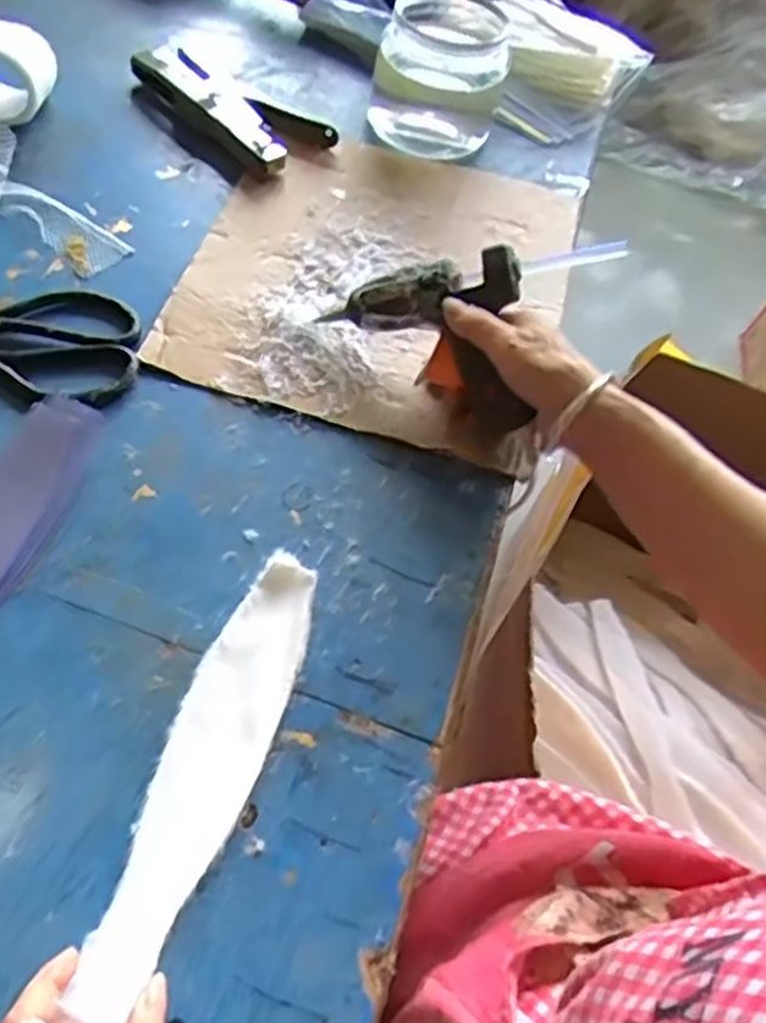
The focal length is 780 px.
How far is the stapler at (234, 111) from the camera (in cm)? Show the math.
Edges: (139, 52), (326, 149)
Physical span ≈ 18.5 cm
Apparent span = √((326 − 139)² + (149 − 52)²) = 211 px
Distance = focal length × physical span ÷ apparent span = 780 × 18.5 ÷ 211 = 68.4 cm
